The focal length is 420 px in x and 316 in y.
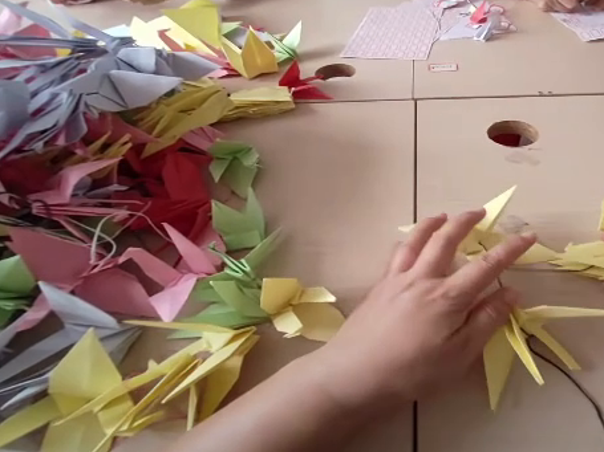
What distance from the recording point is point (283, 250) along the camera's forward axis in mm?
365

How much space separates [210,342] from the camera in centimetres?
30.7

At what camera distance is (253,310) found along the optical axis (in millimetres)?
318

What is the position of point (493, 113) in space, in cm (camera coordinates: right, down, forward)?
(20.7, -16.4, 41.3)

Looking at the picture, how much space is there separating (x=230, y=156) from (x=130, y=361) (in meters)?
0.235

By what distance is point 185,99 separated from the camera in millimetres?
392

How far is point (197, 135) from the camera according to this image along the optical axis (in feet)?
1.510

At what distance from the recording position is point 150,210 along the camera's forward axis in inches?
14.93

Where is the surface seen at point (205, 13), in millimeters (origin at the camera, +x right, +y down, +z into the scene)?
(-138, -414, 640)

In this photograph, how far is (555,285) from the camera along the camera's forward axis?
0.275m

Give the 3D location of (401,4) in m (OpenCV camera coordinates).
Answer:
(0.158, -0.494, 0.641)

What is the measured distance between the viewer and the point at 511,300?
9.44 inches

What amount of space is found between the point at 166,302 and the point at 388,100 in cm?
35.5

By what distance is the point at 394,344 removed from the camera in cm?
22.0
